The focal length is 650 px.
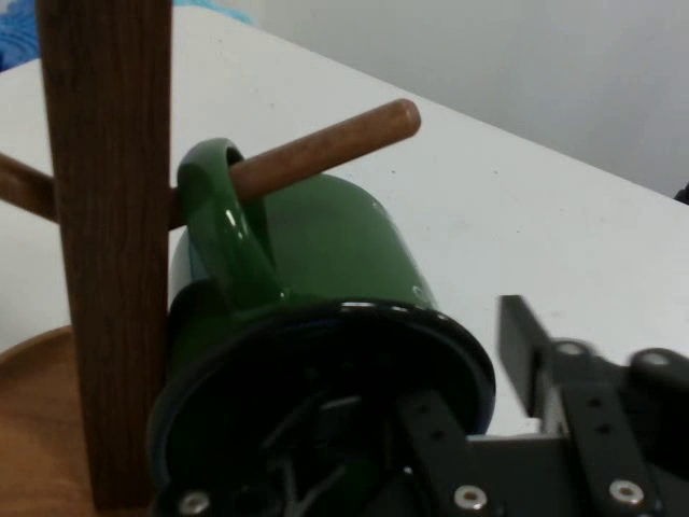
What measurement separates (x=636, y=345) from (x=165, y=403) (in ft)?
0.972

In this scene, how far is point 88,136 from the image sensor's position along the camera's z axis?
0.431 ft

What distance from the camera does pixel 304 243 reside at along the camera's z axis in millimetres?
173

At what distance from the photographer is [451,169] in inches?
18.45

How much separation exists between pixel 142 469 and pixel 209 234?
108 mm

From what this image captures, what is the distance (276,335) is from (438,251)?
0.259 metres

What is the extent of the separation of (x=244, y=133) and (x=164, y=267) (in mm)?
304

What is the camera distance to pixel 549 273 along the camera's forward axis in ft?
1.318

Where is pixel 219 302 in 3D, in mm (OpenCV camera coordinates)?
(-31, 11, 161)

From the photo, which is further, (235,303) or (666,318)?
(666,318)

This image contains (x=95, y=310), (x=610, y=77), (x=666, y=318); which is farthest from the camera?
(x=610, y=77)

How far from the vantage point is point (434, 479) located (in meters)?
0.100

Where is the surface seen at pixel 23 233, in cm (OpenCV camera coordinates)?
(-16.5, -1.3, 33.8)

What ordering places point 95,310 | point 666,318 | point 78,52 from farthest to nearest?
point 666,318 → point 95,310 → point 78,52

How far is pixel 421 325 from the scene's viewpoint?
0.155m

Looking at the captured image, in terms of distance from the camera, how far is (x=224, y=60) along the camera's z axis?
51.9 centimetres

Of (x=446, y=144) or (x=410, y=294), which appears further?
(x=446, y=144)

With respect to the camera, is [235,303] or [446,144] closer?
[235,303]

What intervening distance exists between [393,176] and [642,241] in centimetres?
17.4

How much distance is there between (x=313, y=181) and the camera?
0.666 feet

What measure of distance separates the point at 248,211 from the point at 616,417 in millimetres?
102

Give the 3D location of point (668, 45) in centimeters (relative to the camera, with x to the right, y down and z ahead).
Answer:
(37.3, -24.5, 76.0)

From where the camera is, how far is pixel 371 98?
1.718 feet
